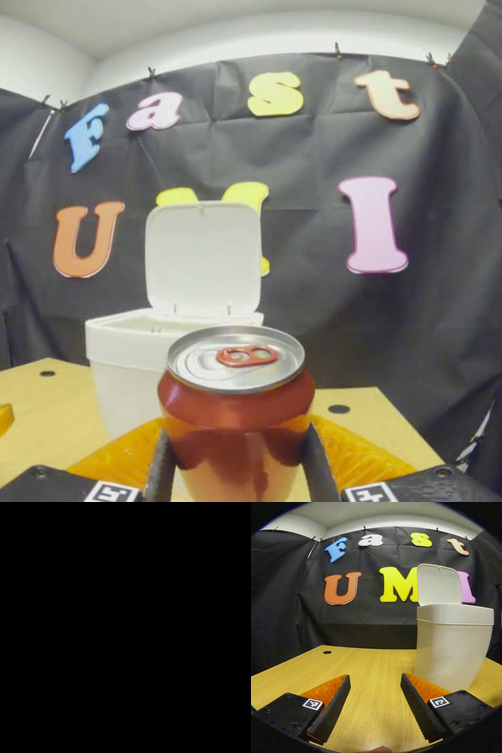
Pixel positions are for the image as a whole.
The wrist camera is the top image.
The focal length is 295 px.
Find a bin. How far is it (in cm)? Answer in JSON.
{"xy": [127, 361], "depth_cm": 27.8}
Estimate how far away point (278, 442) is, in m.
0.09
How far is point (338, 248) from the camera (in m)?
0.73
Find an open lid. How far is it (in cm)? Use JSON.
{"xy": [203, 260], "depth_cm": 46.0}
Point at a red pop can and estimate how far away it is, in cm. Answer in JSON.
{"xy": [236, 407], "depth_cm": 9.1}
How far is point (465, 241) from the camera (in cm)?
64.3
